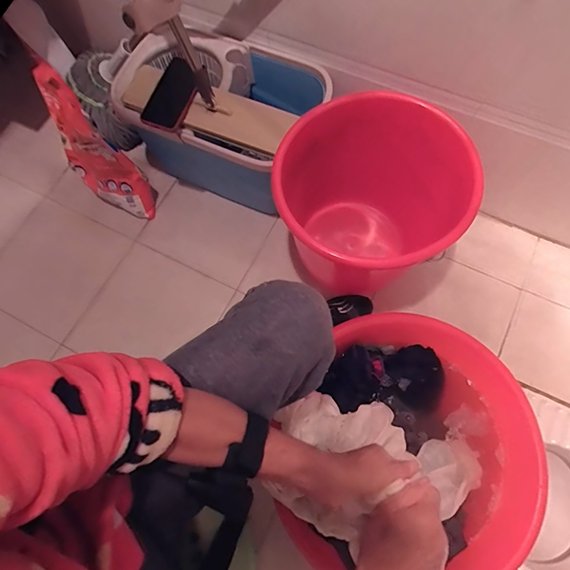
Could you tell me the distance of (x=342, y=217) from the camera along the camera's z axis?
0.944 m

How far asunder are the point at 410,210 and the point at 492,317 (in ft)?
1.066

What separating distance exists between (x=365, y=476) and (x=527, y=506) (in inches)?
17.70

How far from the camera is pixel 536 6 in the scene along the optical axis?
55.6 cm

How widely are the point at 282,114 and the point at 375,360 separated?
589 millimetres

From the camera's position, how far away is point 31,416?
0.245 m

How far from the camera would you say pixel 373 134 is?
0.779 metres

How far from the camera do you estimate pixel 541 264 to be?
92.9 centimetres

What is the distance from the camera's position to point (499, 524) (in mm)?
653

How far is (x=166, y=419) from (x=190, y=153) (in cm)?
99.1

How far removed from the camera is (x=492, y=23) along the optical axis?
60.1cm

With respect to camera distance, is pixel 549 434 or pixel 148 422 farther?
pixel 549 434

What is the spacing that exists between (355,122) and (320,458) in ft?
2.015

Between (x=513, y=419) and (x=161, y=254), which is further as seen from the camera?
(x=161, y=254)

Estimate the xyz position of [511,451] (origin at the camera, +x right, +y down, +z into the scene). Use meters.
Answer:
(0.425, 0.312, 0.706)

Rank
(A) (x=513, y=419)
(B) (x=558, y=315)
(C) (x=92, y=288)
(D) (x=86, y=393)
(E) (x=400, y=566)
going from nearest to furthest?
1. (D) (x=86, y=393)
2. (E) (x=400, y=566)
3. (A) (x=513, y=419)
4. (B) (x=558, y=315)
5. (C) (x=92, y=288)

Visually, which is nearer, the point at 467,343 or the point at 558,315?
the point at 467,343

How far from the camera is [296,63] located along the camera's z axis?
90.6 centimetres

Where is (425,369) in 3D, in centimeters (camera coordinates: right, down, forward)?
(29.3, 17.7, 78.7)

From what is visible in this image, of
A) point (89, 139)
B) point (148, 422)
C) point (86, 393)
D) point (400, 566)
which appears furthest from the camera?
point (89, 139)

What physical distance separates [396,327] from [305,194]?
1.166ft

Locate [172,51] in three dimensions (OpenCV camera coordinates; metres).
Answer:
(-0.266, -0.552, 0.889)

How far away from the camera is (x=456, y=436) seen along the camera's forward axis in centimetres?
74.5
